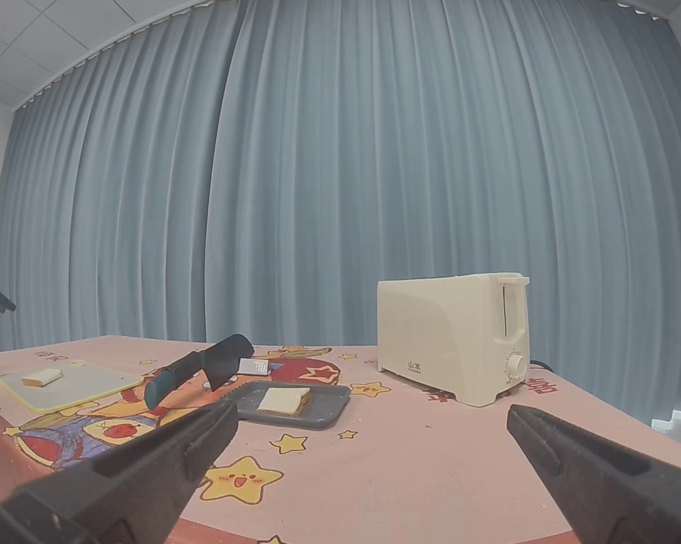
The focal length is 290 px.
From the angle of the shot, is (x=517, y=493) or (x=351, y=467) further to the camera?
(x=351, y=467)

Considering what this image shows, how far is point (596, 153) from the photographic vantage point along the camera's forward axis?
101.2 cm

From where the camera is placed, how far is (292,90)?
1315 millimetres

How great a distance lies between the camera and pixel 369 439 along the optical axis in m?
0.265

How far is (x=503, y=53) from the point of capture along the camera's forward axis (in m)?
1.125

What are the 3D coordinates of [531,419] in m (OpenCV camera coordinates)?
(0.063, 0.051, 0.079)

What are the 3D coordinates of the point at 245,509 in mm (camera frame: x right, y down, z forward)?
(-71, 167, 168)

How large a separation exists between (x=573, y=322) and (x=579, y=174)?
69.5 cm

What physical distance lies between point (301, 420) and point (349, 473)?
0.323 feet

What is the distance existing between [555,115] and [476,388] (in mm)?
1471

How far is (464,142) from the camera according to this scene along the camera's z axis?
1.156 meters

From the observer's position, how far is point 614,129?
3.225ft

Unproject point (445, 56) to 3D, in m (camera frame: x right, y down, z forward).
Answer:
(0.502, -1.098, 1.186)

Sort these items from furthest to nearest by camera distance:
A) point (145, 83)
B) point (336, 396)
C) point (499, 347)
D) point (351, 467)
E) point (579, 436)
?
point (145, 83)
point (336, 396)
point (499, 347)
point (351, 467)
point (579, 436)

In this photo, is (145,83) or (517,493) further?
(145,83)

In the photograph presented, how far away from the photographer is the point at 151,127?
1.467 m

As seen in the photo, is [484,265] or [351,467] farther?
[484,265]

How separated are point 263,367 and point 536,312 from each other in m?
1.140

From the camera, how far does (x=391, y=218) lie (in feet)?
3.933

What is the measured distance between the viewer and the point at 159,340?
789 mm

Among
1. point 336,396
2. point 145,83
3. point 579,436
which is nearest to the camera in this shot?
point 579,436

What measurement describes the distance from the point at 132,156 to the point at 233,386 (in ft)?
5.643

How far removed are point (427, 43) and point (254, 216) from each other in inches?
49.25
